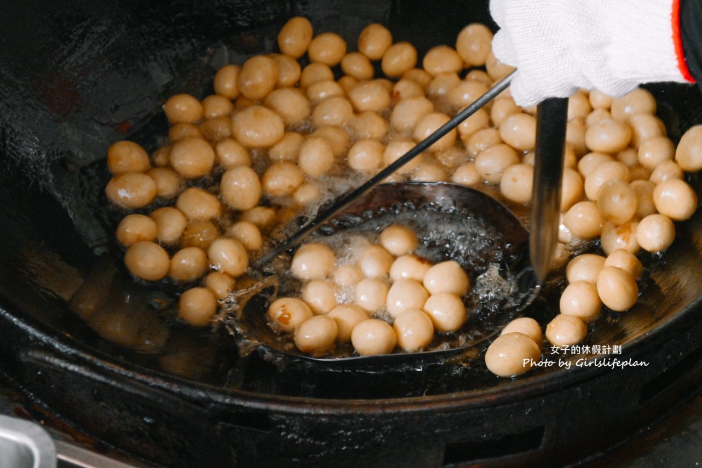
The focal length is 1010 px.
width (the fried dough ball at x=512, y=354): 1.6in.
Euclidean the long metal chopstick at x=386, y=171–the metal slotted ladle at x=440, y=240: 3.8in.
